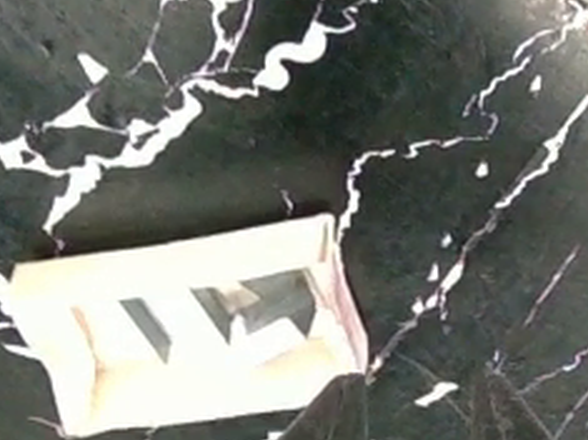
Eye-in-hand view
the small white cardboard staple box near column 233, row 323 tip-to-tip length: 2.1 inches.
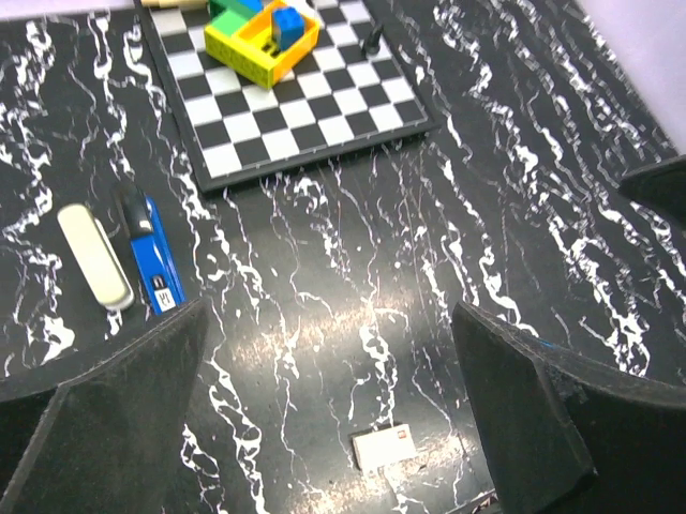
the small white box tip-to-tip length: 2.3 inches.
